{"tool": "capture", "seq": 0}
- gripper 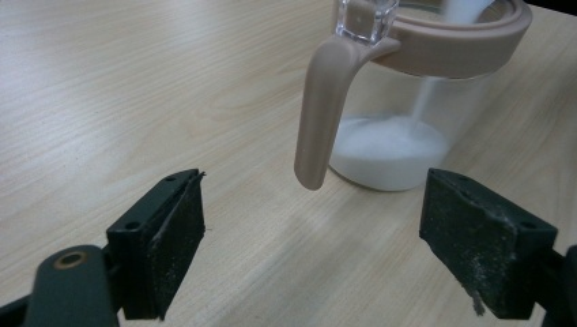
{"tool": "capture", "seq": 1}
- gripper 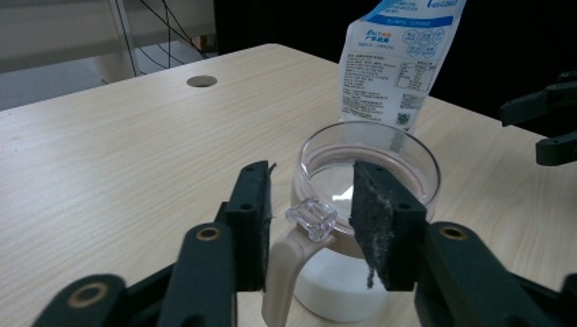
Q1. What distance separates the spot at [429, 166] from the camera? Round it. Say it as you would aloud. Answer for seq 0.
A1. Six inches

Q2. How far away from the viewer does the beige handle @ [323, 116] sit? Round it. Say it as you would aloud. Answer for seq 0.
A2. Four inches

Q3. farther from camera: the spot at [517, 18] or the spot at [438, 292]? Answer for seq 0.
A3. The spot at [438, 292]

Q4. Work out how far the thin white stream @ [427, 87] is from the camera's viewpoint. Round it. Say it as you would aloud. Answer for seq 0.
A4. Five inches

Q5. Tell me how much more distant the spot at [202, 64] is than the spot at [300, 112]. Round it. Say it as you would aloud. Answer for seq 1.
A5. Five inches

